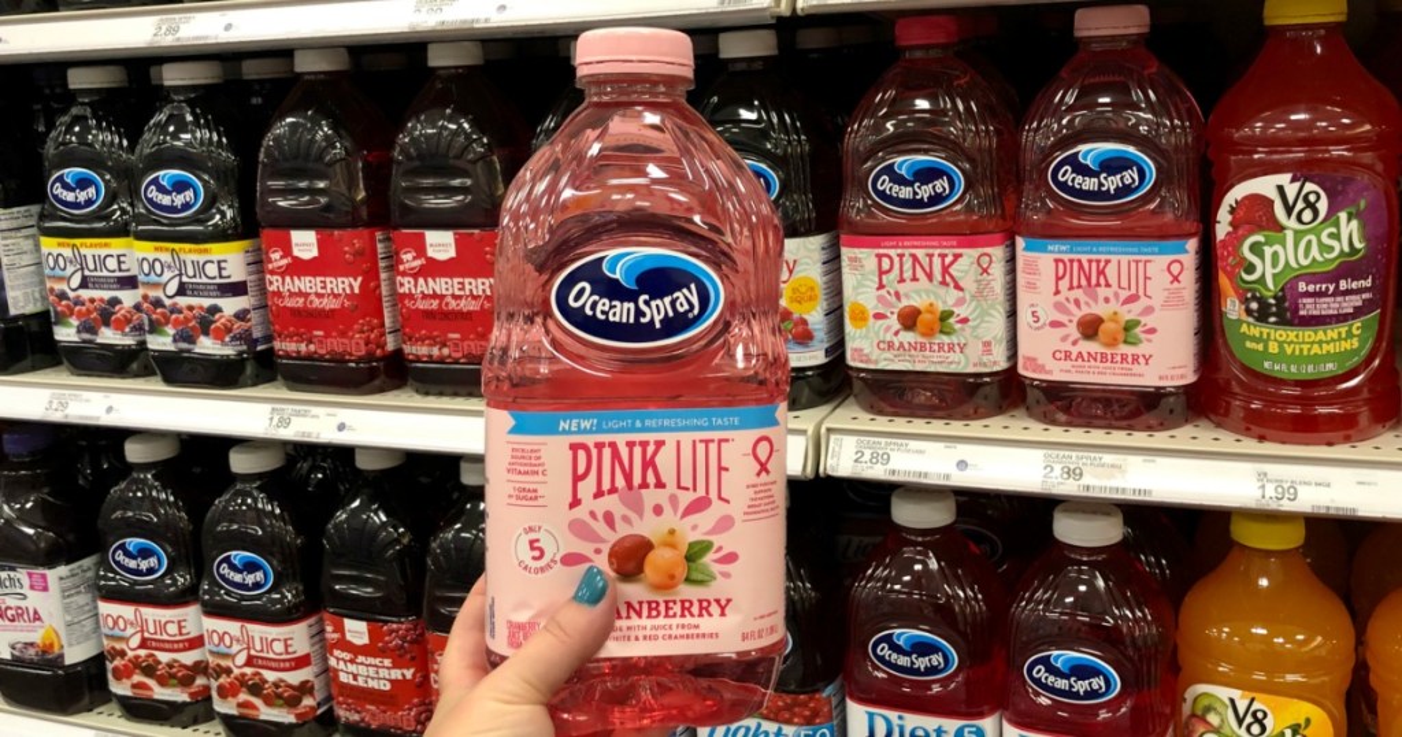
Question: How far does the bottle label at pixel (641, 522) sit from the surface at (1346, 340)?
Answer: 0.396m

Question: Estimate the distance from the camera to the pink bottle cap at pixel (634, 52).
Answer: 0.752m

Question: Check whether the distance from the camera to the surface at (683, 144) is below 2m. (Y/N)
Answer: Y

